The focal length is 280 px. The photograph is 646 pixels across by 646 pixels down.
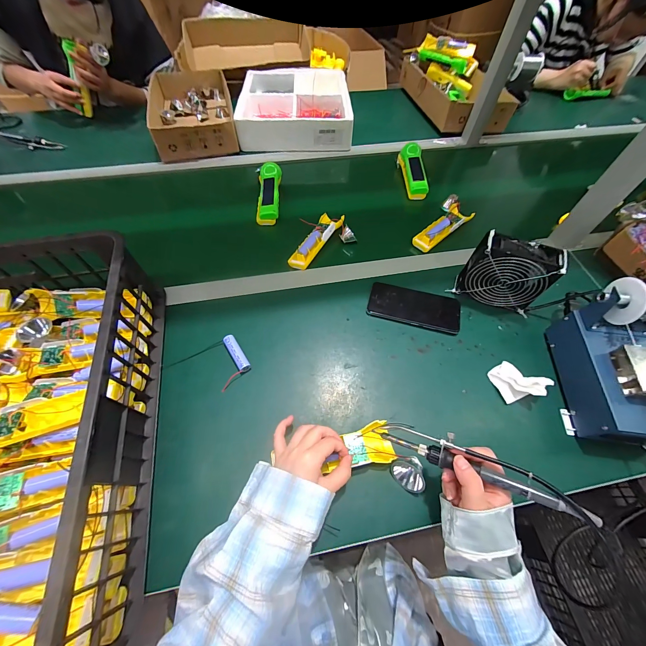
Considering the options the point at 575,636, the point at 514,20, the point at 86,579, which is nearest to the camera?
the point at 86,579

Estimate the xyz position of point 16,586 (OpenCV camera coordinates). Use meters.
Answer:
(-0.289, 0.249, 0.265)

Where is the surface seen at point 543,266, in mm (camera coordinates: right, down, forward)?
(330, -85, 419)

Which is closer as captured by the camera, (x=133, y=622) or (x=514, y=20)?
(x=133, y=622)

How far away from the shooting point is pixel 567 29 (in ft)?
3.349

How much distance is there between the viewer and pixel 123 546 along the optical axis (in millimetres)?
319

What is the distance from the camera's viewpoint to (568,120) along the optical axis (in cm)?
113.5

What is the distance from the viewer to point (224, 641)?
24.5 cm

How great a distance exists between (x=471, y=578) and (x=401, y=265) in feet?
1.529

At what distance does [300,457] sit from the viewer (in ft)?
1.054

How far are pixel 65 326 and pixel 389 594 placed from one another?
2.113 feet

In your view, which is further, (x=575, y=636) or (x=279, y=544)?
(x=575, y=636)

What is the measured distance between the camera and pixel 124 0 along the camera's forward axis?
2.669ft

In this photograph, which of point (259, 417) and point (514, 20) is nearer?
point (259, 417)

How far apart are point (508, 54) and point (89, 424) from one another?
1.060 metres

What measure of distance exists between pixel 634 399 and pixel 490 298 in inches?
8.78

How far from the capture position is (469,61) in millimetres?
941

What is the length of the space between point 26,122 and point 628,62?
2.139 meters

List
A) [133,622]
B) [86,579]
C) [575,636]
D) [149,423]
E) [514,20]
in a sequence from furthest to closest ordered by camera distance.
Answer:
[575,636] → [514,20] → [149,423] → [133,622] → [86,579]

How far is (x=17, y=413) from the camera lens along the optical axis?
0.325 m

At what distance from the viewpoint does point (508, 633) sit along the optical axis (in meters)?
0.254

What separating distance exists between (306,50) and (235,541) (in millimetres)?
1520

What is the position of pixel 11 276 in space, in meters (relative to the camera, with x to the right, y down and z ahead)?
(-0.481, -0.072, 0.433)
